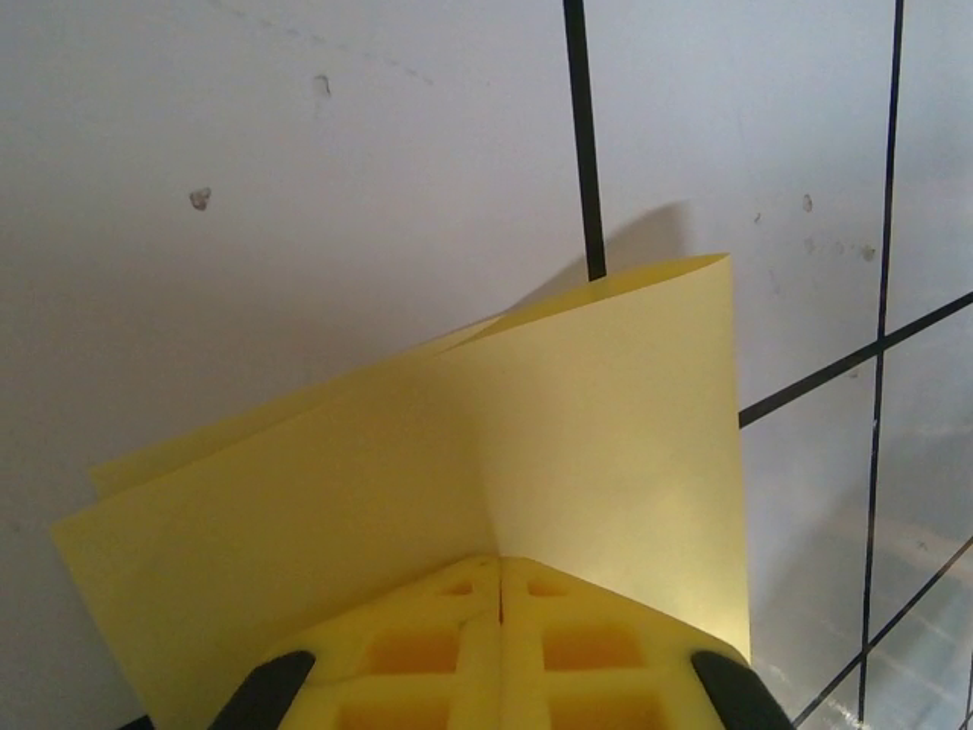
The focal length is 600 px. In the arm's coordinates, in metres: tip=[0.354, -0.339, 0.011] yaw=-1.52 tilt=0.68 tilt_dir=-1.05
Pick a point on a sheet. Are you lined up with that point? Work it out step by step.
Sheet: pixel (456, 457)
Where the gripper would land if lowered straight down: (489, 584)
Offset right in the picture ≈ -0.008 m
Offset up in the picture ≈ 0.022 m
Picture right, in the arm's axes = (cos(yaw), sin(yaw)) = (cos(-1.52), sin(-1.52)) = (0.051, -0.999)
Picture up, in the arm's axes = (-sin(yaw), cos(yaw)) = (0.999, 0.051)
Move = offset right · picture right + offset up · picture up = -0.008 · (0.051, -0.999) + 0.022 · (0.999, 0.051) = (0.022, 0.009) m
Target = tip + move = (0.354, -0.339) + (0.022, 0.009) = (0.376, -0.330) m
Length of the move = √(0.022² + 0.009²) = 0.024 m
Lined up (within 0.02 m)? 0.024 ≥ 0.02, so no
